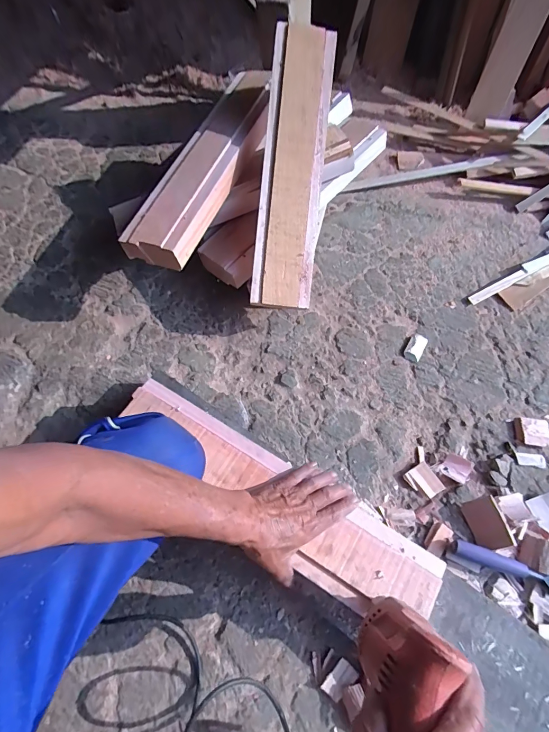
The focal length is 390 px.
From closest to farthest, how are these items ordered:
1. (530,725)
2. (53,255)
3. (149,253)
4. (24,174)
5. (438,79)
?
1. (530,725)
2. (149,253)
3. (53,255)
4. (24,174)
5. (438,79)

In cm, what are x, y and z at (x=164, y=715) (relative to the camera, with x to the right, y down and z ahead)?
(-14.9, 47.3, 52.1)

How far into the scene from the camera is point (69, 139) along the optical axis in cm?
102.2

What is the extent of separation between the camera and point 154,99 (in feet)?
3.559

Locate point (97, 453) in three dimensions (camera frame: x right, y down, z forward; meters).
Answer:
(-0.148, 0.073, 0.322)

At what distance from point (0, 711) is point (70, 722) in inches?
10.32

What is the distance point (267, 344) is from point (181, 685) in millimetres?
560

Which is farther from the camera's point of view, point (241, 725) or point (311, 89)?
point (311, 89)

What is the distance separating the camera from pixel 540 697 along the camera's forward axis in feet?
1.571

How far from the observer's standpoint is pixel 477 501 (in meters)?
0.634

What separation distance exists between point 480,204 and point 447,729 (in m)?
1.015

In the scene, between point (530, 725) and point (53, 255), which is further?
point (53, 255)

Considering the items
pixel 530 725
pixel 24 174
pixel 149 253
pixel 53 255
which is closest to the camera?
pixel 530 725

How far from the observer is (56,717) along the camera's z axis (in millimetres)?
518

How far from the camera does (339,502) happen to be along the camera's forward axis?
518 mm

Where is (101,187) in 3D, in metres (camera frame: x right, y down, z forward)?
(-0.425, -0.438, 0.946)

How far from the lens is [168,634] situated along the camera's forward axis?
22.01 inches

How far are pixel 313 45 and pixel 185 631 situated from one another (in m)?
0.991

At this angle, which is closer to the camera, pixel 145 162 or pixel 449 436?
pixel 449 436

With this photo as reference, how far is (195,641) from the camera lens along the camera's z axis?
1.831 feet

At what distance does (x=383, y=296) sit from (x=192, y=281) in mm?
416

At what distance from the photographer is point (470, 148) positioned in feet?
3.260

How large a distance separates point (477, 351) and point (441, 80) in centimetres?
84.1
